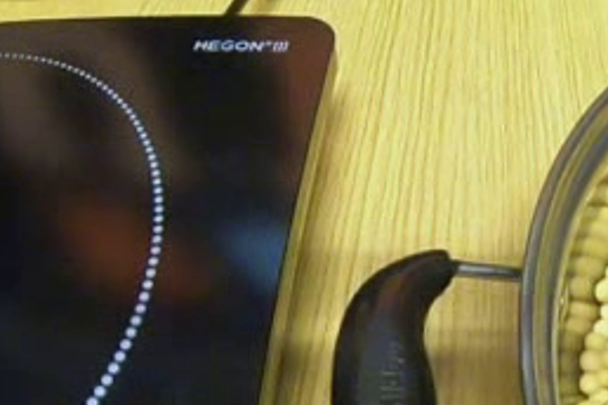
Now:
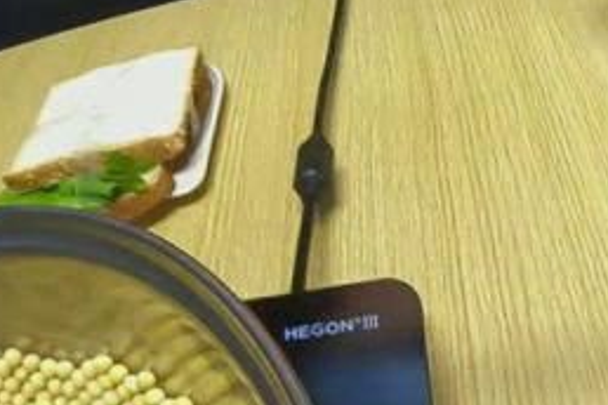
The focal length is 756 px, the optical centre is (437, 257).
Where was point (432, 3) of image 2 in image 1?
out of view
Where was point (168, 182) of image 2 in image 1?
out of view
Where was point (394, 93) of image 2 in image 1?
out of view
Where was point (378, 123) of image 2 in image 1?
out of view
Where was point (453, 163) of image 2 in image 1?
out of view
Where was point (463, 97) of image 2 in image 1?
out of view
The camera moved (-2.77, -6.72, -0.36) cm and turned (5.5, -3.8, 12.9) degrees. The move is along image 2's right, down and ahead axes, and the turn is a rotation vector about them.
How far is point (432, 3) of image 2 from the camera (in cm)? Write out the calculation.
Match in image 1: out of view, so can't triangulate
Depth: about 47.8 cm
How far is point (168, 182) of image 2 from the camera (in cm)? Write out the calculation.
Match in image 1: out of view, so can't triangulate
Depth: about 35.8 cm
